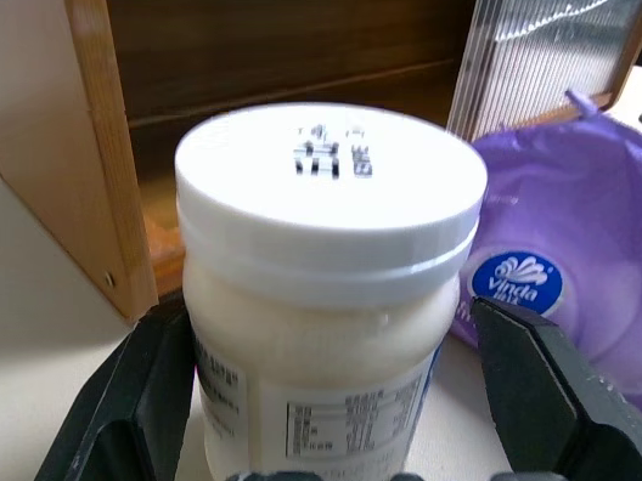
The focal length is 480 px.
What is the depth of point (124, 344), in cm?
8.1
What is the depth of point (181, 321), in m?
0.09
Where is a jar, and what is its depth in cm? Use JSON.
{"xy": [328, 218], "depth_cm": 6.4}
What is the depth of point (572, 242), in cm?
13.9
